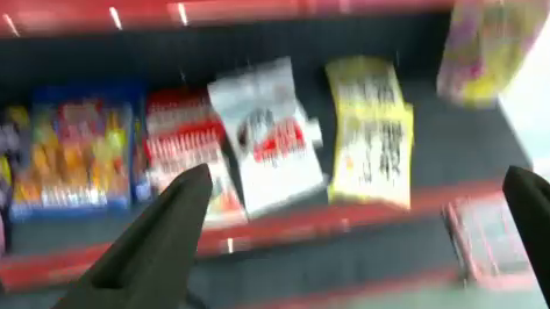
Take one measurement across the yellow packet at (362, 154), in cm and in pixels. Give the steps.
Physical size: about 12.7 cm
Endpoints: (336, 153), (411, 156)
Size in pixels = sqrt((411 - 336)^2 + (156 - 153)^2) = 75 px
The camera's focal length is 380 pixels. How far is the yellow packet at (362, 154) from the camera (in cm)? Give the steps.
Depth = focal length * physical size / size in pixels = 380 * 12.7 / 75 = 64.3 cm
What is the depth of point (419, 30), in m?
0.724
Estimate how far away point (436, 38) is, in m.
0.739
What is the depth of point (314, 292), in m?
0.958
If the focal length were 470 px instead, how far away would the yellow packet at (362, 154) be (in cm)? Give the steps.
Depth = focal length * physical size / size in pixels = 470 * 12.7 / 75 = 79.6 cm
